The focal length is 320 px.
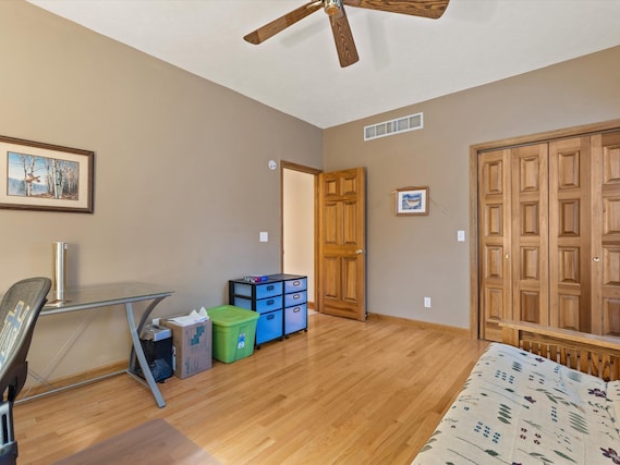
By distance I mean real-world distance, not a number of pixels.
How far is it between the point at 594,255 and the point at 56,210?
14.9 ft

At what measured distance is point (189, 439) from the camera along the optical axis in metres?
1.82

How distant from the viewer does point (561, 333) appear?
1.82 m

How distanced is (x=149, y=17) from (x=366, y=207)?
3124 millimetres

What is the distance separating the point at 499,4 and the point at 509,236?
7.02 ft

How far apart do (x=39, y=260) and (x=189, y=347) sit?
125 centimetres

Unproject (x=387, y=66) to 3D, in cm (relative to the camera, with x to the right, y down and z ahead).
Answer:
(75, -161, 308)

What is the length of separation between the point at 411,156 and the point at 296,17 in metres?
2.44

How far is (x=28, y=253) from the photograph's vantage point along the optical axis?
2240 millimetres

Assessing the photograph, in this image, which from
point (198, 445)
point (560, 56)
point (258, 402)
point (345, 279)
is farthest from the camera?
point (345, 279)

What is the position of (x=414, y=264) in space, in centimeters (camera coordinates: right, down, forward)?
(131, 40, 397)

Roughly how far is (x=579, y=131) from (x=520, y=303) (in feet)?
5.74

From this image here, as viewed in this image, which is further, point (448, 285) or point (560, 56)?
point (448, 285)

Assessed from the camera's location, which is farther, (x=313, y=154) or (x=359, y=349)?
(x=313, y=154)

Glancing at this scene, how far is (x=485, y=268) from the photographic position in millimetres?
3520

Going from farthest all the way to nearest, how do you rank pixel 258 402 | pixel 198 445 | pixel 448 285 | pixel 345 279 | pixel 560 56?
pixel 345 279, pixel 448 285, pixel 560 56, pixel 258 402, pixel 198 445

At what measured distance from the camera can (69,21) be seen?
2.40 meters

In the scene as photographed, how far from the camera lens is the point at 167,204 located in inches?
117

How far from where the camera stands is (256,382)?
2509mm

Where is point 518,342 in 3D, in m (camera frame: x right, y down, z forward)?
(1.31, 0.69, 1.99)

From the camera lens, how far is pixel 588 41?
8.87 feet

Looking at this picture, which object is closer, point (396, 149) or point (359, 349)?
point (359, 349)

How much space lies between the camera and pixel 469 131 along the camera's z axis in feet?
11.7
